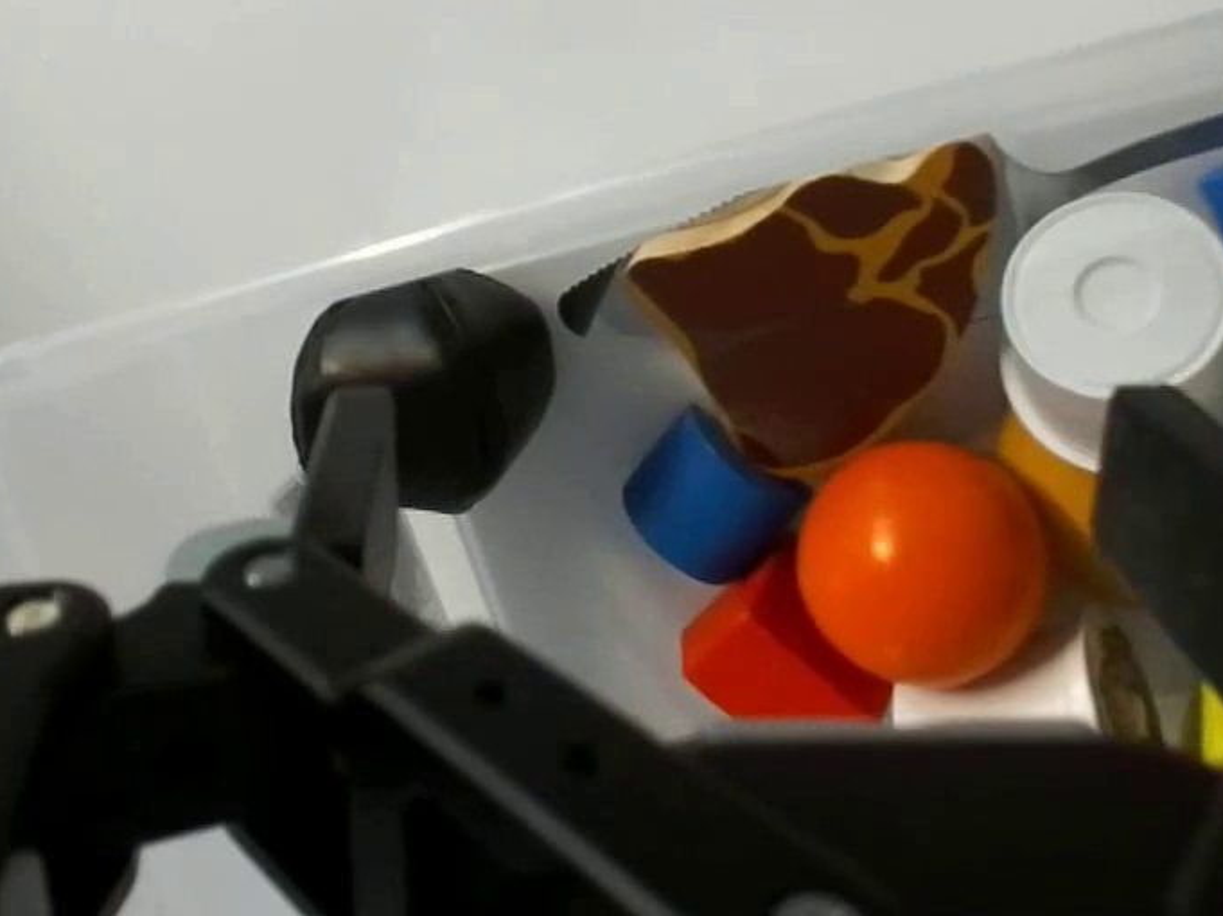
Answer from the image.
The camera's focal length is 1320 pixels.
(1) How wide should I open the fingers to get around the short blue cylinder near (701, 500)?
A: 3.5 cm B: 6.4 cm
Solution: A
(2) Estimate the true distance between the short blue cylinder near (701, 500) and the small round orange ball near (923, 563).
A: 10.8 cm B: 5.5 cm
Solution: B
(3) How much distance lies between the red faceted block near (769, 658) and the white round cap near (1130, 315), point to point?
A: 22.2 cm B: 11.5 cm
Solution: B
